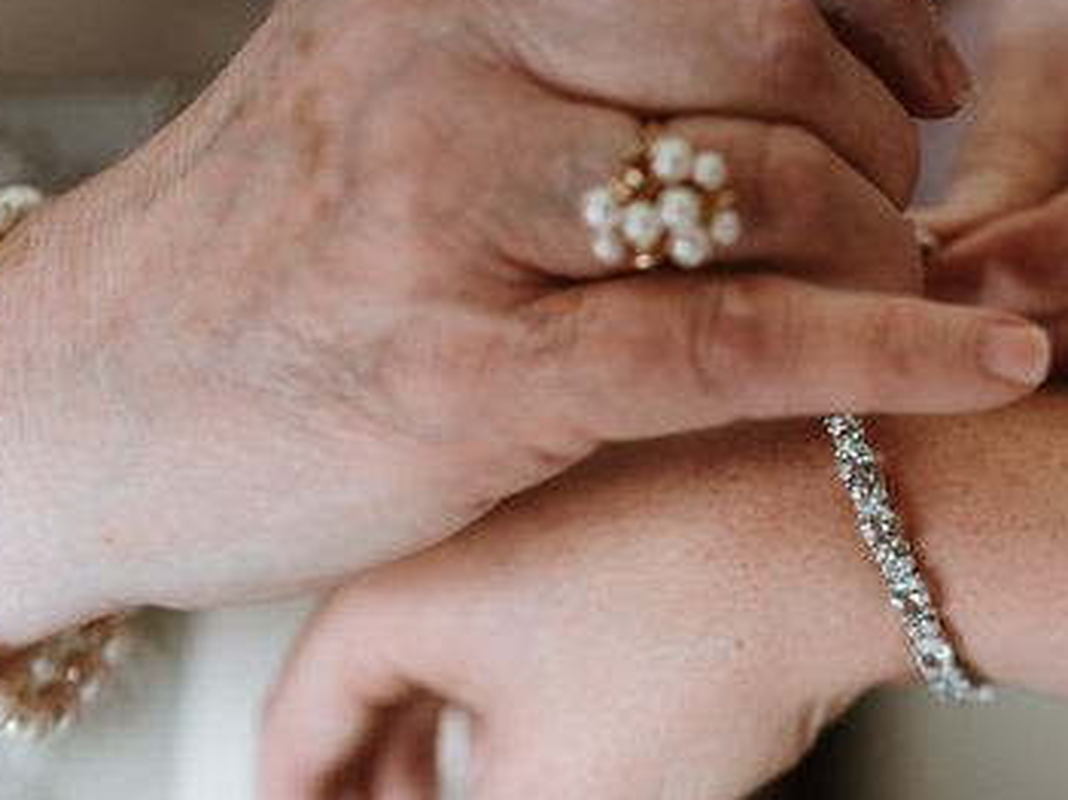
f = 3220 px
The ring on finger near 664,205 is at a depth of 39 cm.
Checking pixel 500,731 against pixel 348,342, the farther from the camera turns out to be pixel 500,731.
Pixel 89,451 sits 42 cm from the camera.
